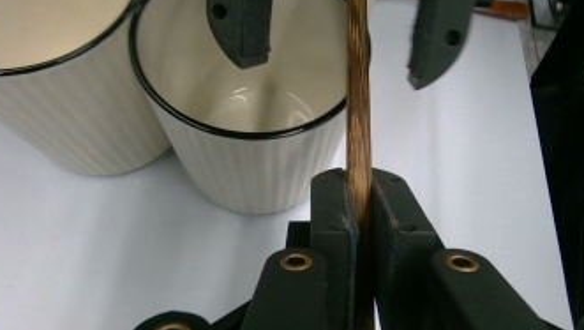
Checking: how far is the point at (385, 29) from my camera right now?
0.277 m
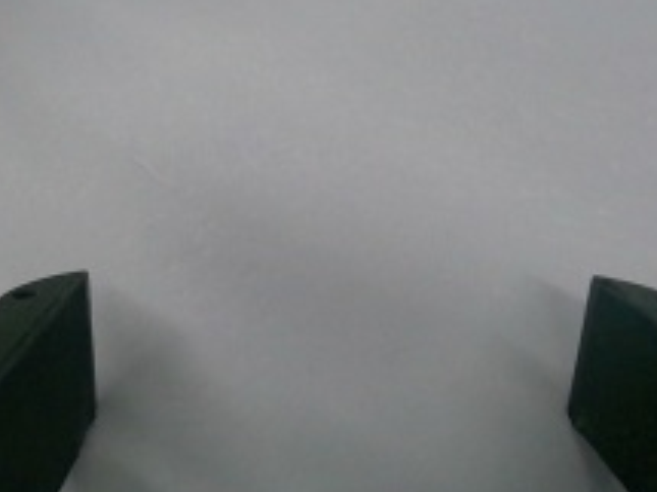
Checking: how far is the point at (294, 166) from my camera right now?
0.126 m
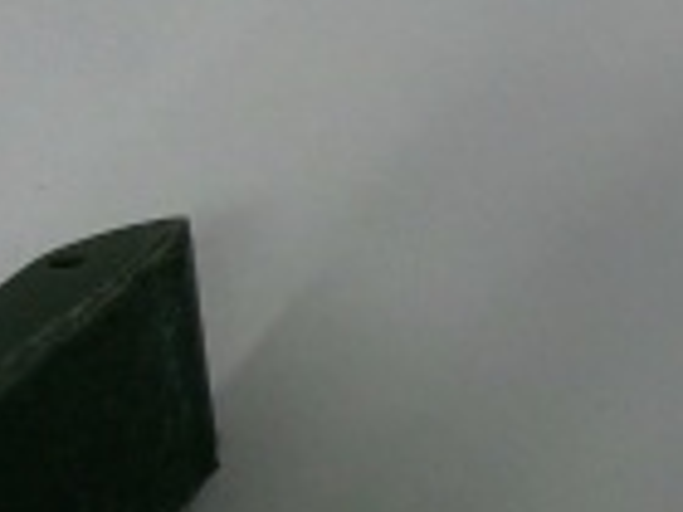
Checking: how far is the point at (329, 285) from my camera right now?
0.108 m
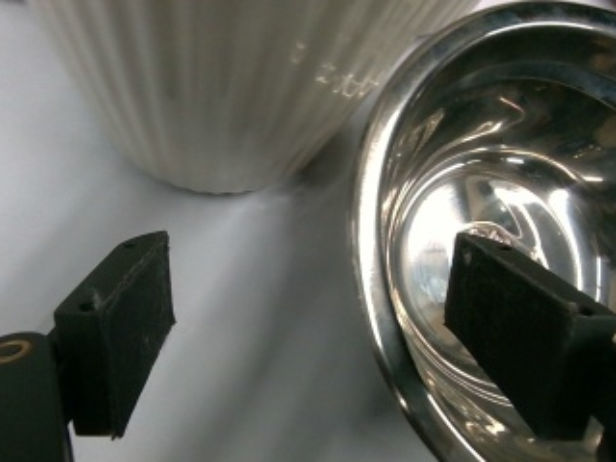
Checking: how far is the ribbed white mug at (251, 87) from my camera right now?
0.065 m
